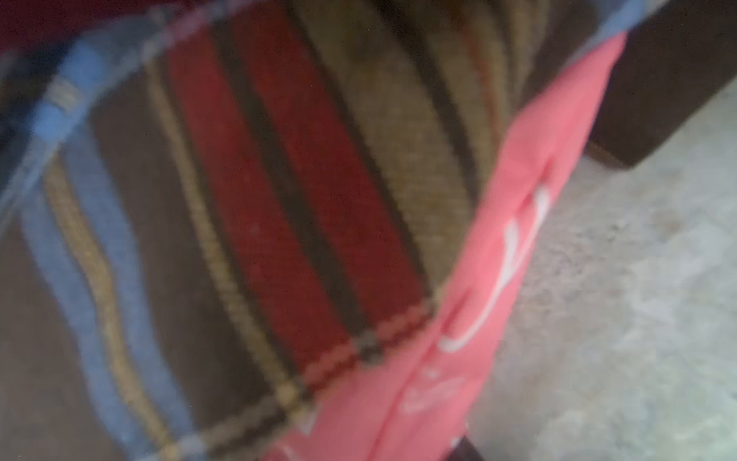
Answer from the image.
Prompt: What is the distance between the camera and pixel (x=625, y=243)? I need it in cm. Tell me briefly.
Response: From where the picture was taken, pixel (x=625, y=243) is about 9.1 centimeters away.

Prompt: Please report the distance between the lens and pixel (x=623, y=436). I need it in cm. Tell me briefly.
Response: Relative to the camera, pixel (x=623, y=436) sits at a depth of 8.3 centimeters.

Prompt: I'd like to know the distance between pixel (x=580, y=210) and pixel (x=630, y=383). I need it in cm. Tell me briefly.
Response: In the real scene, pixel (x=580, y=210) and pixel (x=630, y=383) are separated by 4.1 centimeters, point to point.

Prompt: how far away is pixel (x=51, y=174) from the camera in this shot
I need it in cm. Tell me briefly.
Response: The distance from the camera to pixel (x=51, y=174) is 4.7 centimeters.

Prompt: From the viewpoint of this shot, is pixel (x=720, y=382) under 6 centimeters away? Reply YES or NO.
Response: NO

